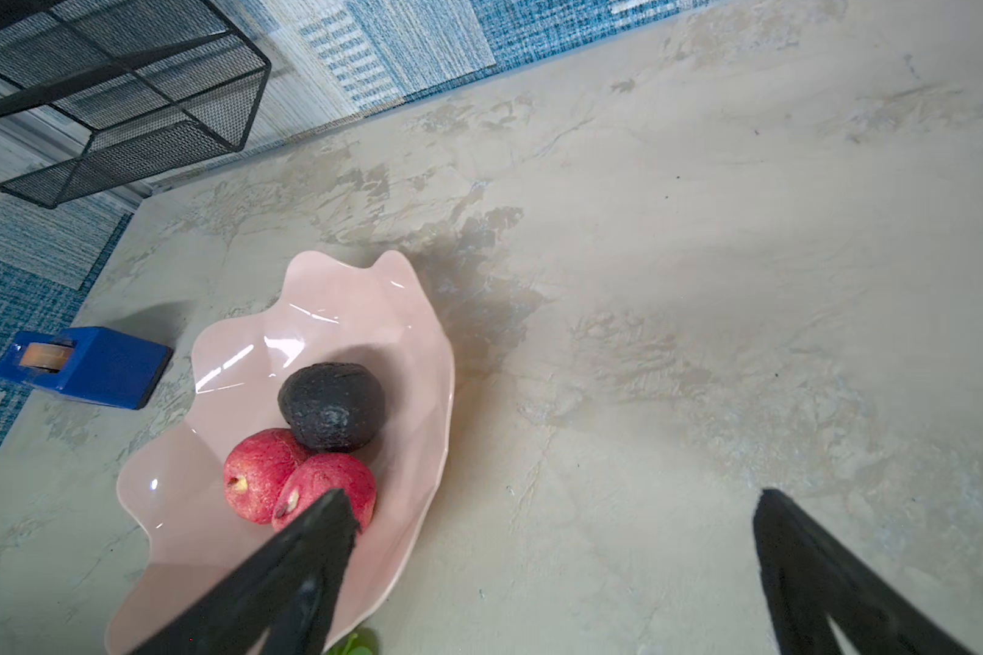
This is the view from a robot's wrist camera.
- Which side of the frame, right or left, holds the apple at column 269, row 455?
- left
- Which side should I shove the apple from, left or right, so it slides out of the frame across the more distant side edge?
- left
- If I flick the avocado sideways toward whichever left-or-right border of the image is farthest, does it go left or right?
- right
- Which side of the gripper, from the camera's view, would a correct description put the avocado on, right or left?
- left
